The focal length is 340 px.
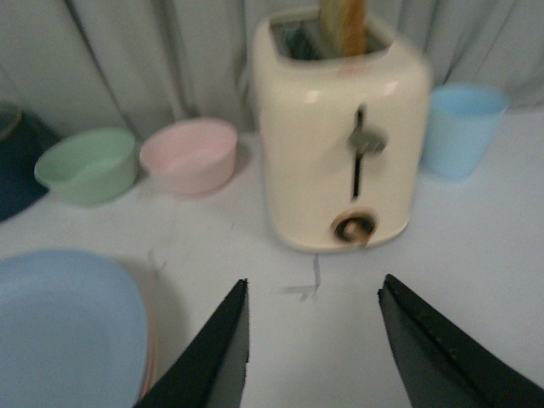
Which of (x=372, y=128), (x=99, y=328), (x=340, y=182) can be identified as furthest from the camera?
(x=99, y=328)

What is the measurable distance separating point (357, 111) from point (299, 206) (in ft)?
0.287

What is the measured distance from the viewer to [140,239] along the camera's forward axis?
1.184 ft

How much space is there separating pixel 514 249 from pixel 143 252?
0.352 m

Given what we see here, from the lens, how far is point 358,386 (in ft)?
0.739

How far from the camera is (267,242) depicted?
1.096ft

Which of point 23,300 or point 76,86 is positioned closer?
point 23,300

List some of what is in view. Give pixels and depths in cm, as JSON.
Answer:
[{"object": "blue plate", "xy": [59, 332], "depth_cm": 27.8}]

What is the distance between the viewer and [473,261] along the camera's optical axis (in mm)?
294

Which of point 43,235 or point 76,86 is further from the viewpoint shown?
point 76,86

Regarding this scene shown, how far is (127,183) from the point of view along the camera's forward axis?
0.420 m

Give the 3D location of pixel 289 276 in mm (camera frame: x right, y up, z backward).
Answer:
(15, -61, -300)

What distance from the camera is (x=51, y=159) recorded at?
1.386ft

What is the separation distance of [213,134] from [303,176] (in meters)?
0.228

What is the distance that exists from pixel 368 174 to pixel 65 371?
27.2cm

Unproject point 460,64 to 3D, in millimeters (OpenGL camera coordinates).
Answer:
(229, 176, -409)

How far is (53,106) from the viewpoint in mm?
442

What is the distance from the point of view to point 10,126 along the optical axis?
1.286ft
